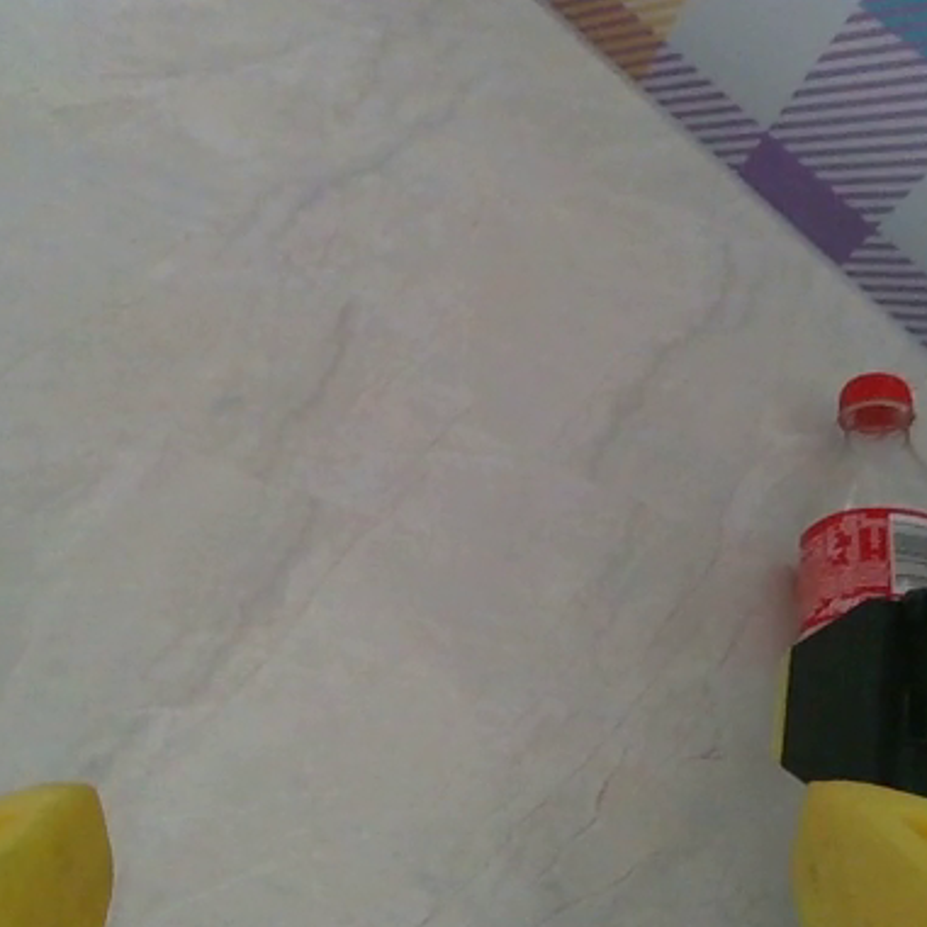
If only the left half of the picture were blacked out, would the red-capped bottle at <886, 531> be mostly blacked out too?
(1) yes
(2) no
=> 2
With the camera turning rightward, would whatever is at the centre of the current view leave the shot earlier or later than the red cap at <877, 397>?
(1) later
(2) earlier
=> 2
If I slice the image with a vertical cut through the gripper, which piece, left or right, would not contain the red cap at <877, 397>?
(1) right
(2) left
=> 2
